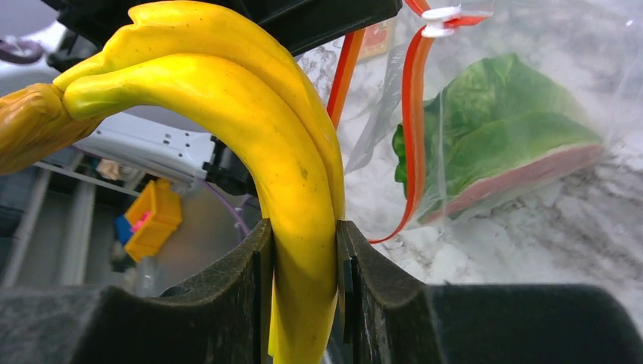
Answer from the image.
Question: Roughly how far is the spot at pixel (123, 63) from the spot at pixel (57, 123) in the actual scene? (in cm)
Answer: 3 centimetres

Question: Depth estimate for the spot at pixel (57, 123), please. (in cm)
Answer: 12 centimetres

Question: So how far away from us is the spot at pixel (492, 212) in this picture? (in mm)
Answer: 357 millimetres

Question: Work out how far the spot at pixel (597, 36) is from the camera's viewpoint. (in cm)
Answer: 34 centimetres

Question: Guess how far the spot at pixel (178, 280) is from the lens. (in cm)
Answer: 75 centimetres

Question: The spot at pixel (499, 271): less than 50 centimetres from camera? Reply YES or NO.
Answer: YES

